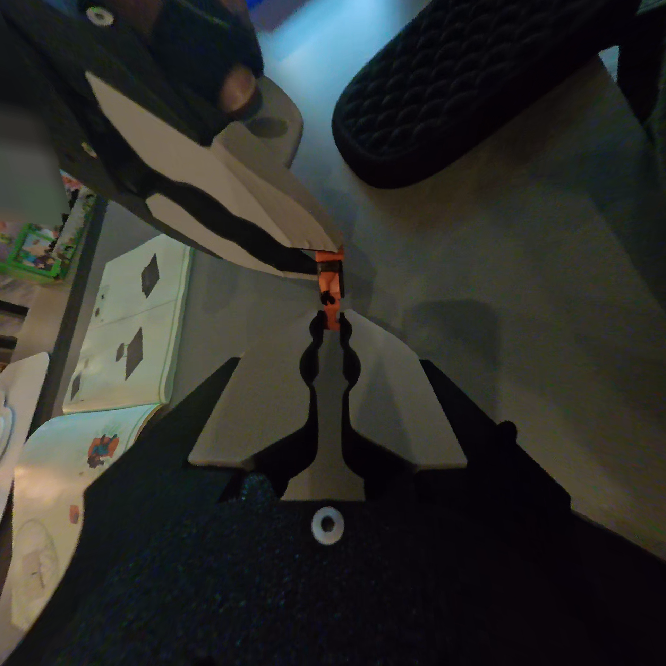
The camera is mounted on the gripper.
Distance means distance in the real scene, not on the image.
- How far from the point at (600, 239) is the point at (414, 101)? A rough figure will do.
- 0.15 meters.
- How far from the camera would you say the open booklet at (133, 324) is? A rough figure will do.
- 0.30 meters.
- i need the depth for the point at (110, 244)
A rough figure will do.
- 0.40 meters.
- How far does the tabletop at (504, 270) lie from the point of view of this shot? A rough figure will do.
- 0.15 meters.
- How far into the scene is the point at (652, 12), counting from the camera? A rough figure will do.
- 0.18 meters.
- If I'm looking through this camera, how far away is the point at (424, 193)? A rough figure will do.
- 0.19 meters.
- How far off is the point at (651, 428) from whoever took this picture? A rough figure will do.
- 0.11 meters.
